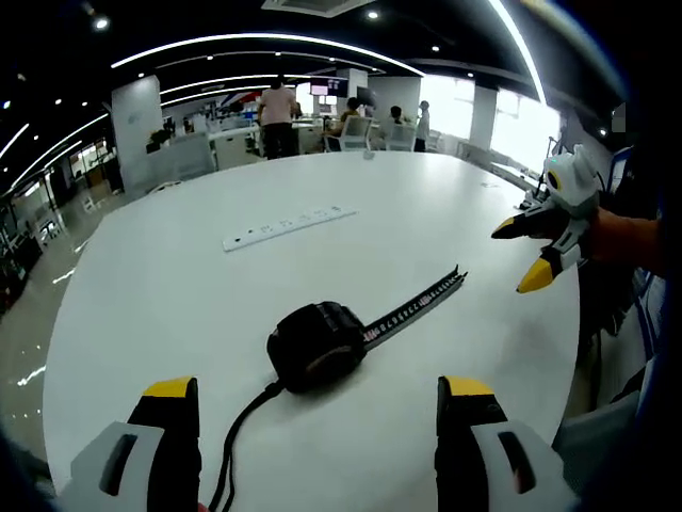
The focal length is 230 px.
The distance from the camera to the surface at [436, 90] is 137.9 in.
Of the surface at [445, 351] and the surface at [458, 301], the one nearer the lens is the surface at [445, 351].
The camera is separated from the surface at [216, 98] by 161.0 in.
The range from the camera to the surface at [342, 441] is 6.4 in.
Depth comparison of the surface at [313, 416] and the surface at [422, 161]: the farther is the surface at [422, 161].
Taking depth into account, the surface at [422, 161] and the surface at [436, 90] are 189.6 in apart.
